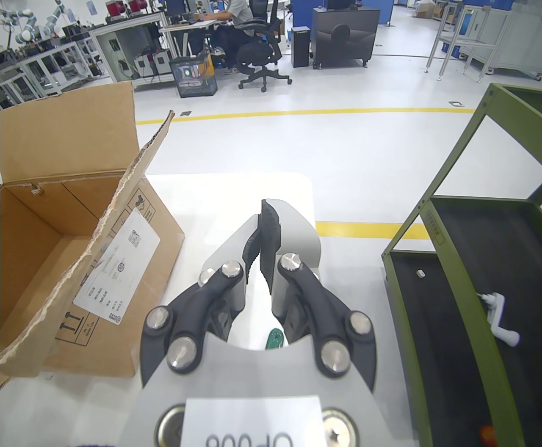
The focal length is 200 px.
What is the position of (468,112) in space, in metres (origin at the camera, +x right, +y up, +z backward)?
(1.974, 0.979, -1.741)

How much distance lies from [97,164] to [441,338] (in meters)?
1.032

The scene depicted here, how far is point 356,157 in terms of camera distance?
147.1cm

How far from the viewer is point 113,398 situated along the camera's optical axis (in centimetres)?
24.7

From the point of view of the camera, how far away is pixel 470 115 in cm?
170.3

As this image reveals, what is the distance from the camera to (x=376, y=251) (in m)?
0.990

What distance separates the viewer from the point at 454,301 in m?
0.693

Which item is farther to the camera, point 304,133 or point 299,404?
point 304,133

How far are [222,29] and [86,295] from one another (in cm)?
368.7

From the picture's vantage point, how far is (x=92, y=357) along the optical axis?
20.1cm

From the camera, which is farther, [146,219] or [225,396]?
[146,219]

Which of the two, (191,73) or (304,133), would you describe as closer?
(304,133)

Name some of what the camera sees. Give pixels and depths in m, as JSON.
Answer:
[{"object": "olive-green metal cart", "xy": [459, 305], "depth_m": 0.427}]

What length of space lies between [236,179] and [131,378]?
1.330 ft

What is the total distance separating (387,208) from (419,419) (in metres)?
0.938

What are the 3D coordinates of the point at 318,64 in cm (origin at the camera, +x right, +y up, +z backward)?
(79.4, 213.8, -278.5)

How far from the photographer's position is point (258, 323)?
28.8cm

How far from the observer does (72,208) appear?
35.5cm
